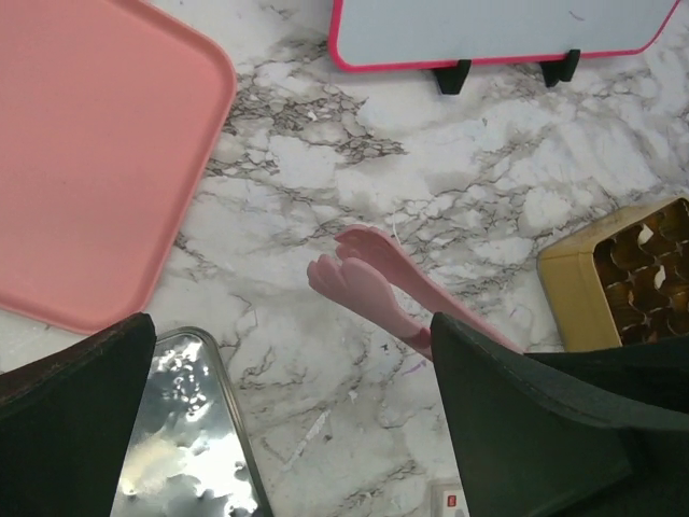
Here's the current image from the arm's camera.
Query: Horizontally, is the gripper on the left of the pink tray at (41, 108)?
Result: no
Query: To reach the whiteboard at (393, 35), does the pink tray at (41, 108) need to go left or right, judging by the image?
Result: right
